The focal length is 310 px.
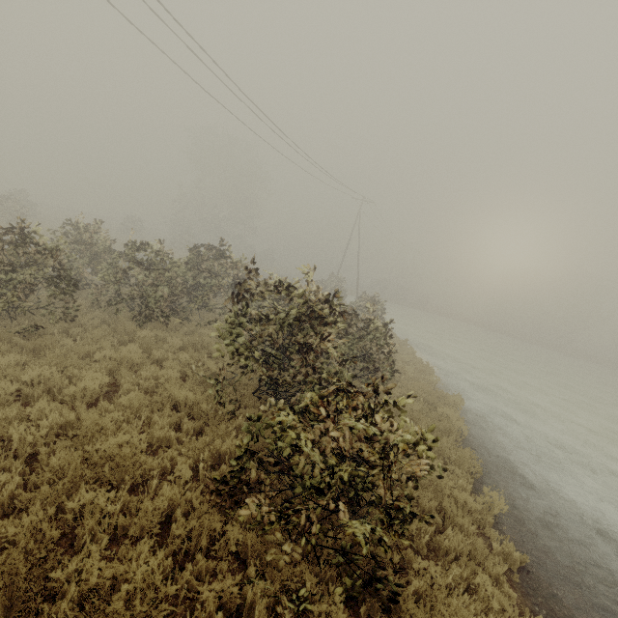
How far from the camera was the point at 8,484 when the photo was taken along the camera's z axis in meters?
4.08

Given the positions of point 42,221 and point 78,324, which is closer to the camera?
point 78,324

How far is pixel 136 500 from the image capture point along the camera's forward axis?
4645 millimetres

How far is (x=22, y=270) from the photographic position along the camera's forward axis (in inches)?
311

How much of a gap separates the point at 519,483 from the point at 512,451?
6.65 ft

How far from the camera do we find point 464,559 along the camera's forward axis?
4.79 metres

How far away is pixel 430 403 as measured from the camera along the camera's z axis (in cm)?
1120

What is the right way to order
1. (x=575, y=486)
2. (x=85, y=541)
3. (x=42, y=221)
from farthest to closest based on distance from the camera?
(x=42, y=221), (x=575, y=486), (x=85, y=541)

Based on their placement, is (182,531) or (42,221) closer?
(182,531)

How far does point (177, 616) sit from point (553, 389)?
27.2 m

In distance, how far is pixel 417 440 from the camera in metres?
3.67

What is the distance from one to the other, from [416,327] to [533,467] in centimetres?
2540

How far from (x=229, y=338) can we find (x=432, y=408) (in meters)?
8.19

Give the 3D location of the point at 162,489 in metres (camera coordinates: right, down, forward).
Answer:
(-2.19, 2.70, 4.63)

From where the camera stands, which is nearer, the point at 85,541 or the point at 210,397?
the point at 85,541

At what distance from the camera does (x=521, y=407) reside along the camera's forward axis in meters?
15.5

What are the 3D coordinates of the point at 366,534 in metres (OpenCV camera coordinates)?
(0.63, 2.48, 3.40)

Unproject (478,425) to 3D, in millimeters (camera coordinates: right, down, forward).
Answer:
(6226, 4275, 11352)

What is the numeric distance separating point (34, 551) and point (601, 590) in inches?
344

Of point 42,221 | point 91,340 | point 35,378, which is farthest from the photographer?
point 42,221

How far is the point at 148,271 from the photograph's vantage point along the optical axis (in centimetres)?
1060
